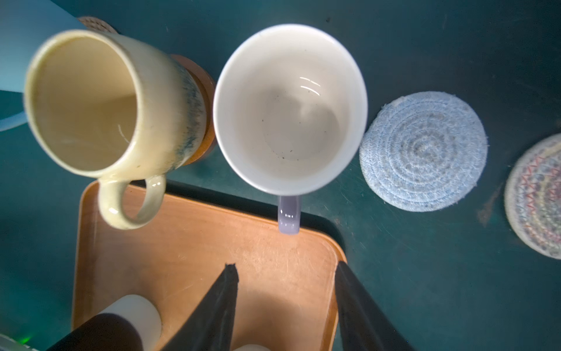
farther from camera: the surface at (161, 108) than the surface at (136, 200)? Answer yes or no.
Answer: no
How far from the camera would you say the surface at (505, 235) is, in millimetres? Just the number.
Answer: 188
Tell me how far it is between the surface at (500, 183) and the surface at (136, 200). Give it in millimetres. Just the number.
Answer: 378
The surface at (97, 317): more than 100 mm from the lens or not? Answer yes or no.
Answer: yes
In this picture, how far from the camera is the surface at (426, 290), in millimetres? Just the number.
Answer: 201
